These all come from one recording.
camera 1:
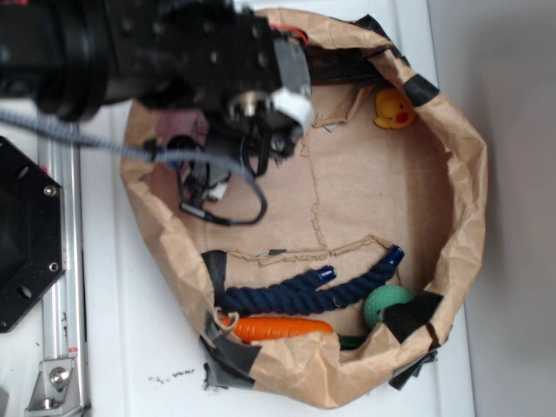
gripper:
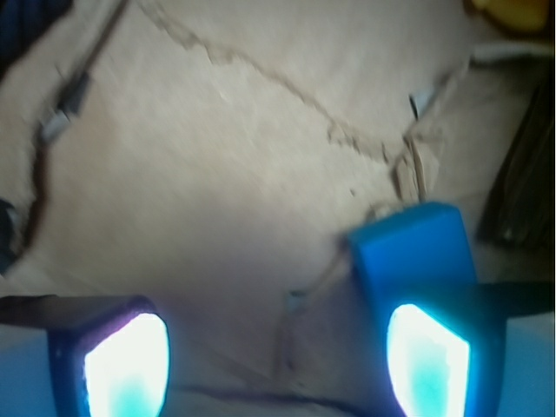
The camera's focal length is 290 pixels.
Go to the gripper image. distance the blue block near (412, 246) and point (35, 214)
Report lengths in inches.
4.6
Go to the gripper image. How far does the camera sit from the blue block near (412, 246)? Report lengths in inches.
2.9
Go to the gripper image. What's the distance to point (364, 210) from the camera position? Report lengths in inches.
3.7
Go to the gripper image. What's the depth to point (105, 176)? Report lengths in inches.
3.6
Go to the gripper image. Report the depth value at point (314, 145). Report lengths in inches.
3.7
